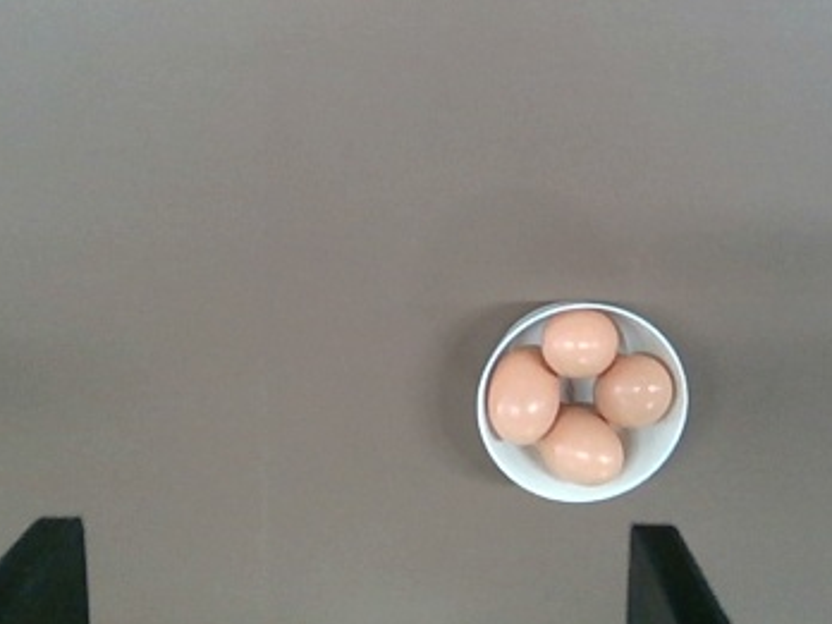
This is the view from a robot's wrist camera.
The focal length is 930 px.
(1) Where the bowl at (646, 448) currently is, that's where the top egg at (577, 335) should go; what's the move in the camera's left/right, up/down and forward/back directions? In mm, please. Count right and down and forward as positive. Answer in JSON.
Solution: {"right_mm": 47, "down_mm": 71, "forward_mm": 36}
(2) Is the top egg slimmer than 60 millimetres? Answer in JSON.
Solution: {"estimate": true}
